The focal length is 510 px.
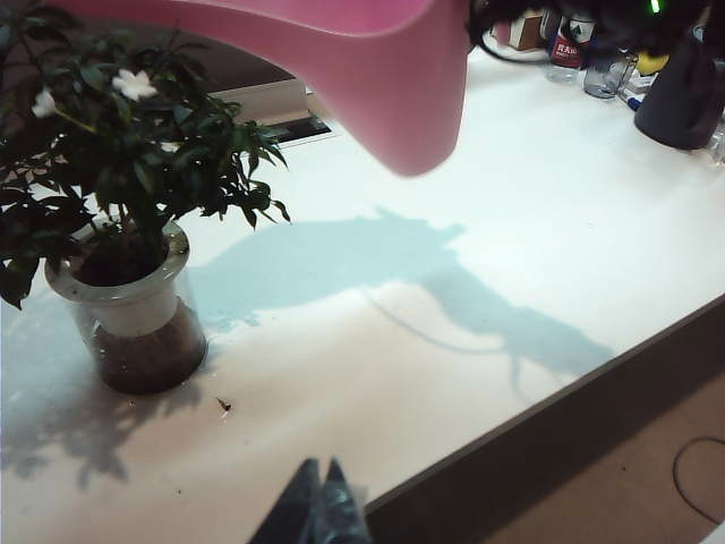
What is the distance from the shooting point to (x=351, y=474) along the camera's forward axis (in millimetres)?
452

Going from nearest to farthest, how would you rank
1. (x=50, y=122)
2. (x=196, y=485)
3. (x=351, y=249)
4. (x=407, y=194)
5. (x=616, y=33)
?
(x=50, y=122)
(x=616, y=33)
(x=196, y=485)
(x=351, y=249)
(x=407, y=194)

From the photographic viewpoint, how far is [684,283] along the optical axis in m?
0.67

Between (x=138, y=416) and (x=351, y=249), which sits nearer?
(x=138, y=416)

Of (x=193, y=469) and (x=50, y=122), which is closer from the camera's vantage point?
(x=50, y=122)

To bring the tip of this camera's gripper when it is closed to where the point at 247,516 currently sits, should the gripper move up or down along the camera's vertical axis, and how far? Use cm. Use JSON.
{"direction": "down", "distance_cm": 16.0}

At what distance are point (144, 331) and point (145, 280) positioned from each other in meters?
0.06

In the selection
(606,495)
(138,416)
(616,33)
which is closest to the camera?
(616,33)

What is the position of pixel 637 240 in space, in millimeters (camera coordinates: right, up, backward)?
(371, 46, -723)

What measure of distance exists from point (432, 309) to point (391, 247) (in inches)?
4.58

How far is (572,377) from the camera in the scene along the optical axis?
0.54 meters

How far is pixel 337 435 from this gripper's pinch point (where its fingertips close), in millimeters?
399

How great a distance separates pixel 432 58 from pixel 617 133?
68.7cm

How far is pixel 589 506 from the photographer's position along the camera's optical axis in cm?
114.4

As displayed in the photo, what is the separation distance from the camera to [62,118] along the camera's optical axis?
331 mm

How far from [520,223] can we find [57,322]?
0.59 metres

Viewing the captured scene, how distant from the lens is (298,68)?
398 millimetres

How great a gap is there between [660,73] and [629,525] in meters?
0.92

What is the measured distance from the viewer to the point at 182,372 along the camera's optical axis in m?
0.50

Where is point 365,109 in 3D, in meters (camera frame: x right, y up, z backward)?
(-0.006, 0.139, -0.435)

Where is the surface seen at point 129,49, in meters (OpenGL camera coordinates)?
(-0.169, 0.156, -0.360)

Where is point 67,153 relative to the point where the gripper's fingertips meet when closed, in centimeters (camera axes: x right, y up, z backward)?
(-19.1, 11.7, -24.6)

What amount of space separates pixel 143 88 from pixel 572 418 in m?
1.26

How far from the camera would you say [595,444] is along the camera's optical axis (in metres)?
1.25

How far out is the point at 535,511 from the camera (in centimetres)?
112.5

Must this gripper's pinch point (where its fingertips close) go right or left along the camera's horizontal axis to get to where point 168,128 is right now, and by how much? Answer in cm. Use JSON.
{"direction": "left", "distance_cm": 13.0}

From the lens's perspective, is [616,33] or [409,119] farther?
[409,119]
